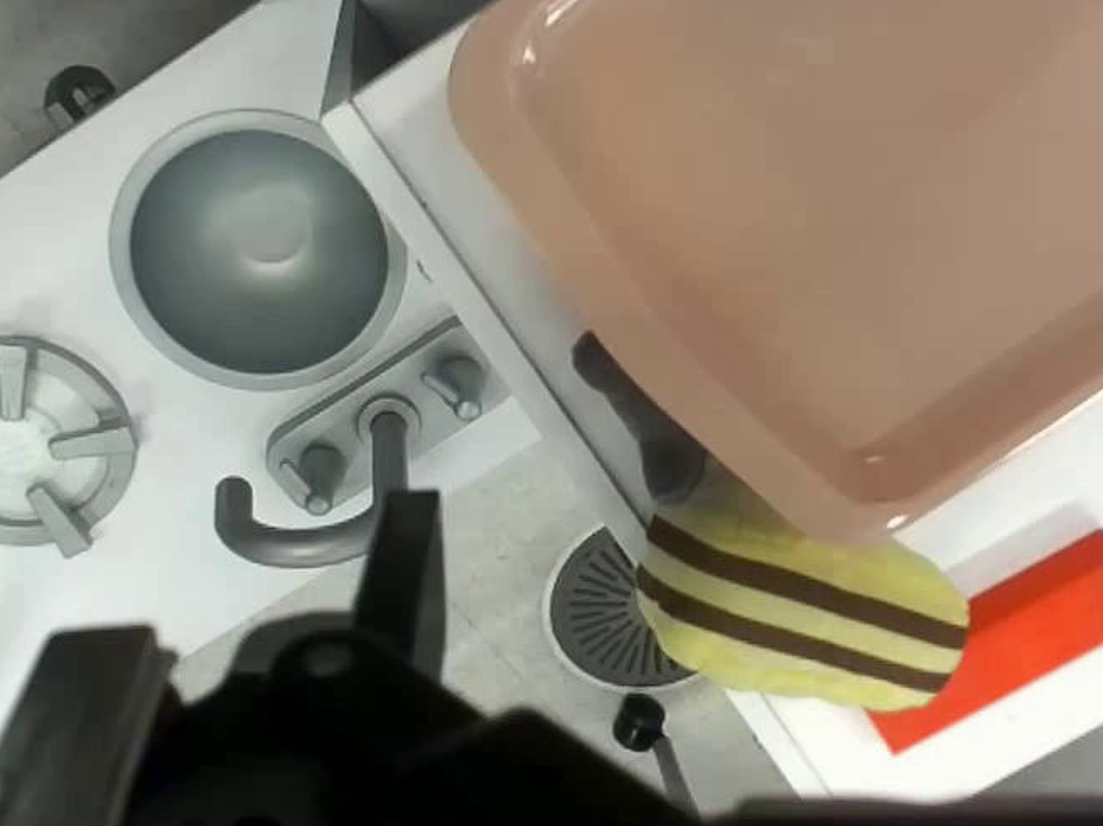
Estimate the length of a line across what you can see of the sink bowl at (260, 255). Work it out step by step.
Physical size ~ 15.6 cm
Edges: (169, 137), (329, 374)
Size in pixels = sqrt((329 - 169)**2 + (374 - 137)**2) = 286 px
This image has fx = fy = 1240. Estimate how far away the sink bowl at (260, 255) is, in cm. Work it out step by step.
Depth = focal length * physical size / size in pixels = 1240 * 15.6 / 286 = 67.6 cm
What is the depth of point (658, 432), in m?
0.313
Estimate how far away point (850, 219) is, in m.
0.259
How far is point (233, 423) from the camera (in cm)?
72.6
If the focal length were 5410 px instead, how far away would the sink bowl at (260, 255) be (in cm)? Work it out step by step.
Depth = focal length * physical size / size in pixels = 5410 * 15.6 / 286 = 295.1 cm
